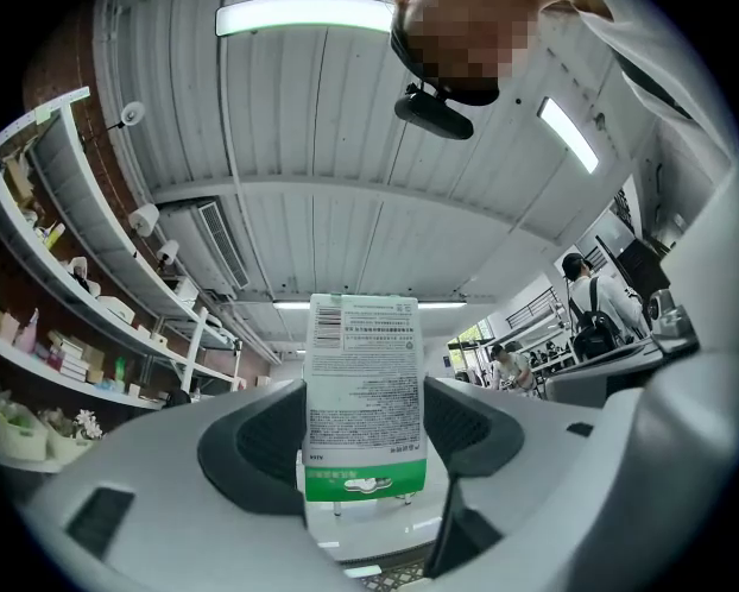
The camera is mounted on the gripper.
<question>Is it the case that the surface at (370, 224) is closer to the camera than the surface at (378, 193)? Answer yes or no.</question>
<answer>no</answer>
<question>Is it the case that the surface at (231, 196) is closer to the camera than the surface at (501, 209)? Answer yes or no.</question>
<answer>yes</answer>
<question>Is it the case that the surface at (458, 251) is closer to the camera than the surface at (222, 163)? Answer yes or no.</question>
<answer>no</answer>
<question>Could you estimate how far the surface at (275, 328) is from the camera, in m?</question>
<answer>Close to 4.22m.</answer>
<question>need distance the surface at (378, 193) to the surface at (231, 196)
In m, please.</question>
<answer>Around 1.53m.</answer>
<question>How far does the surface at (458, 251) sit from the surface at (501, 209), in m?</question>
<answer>They're about 0.87m apart.</answer>
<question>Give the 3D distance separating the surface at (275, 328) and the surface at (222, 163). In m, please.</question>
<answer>Approximately 3.86m.</answer>
